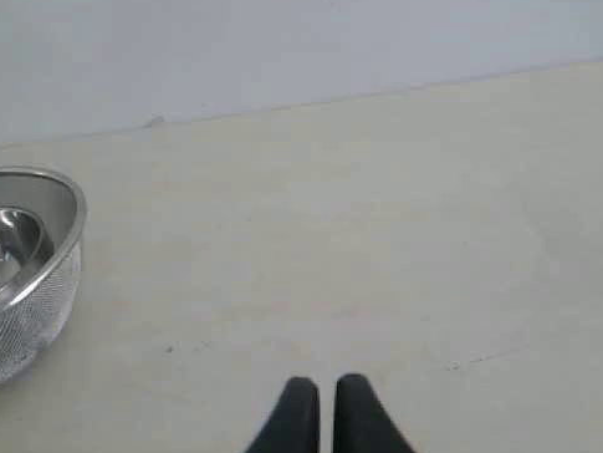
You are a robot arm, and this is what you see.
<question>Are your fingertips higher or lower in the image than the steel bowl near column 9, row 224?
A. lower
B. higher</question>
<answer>A</answer>
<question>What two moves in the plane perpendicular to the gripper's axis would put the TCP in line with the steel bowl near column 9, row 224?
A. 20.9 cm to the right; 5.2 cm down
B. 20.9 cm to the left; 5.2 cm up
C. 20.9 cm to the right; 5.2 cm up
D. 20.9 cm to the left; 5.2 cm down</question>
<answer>D</answer>
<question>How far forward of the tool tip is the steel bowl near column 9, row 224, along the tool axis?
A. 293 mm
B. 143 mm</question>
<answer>A</answer>
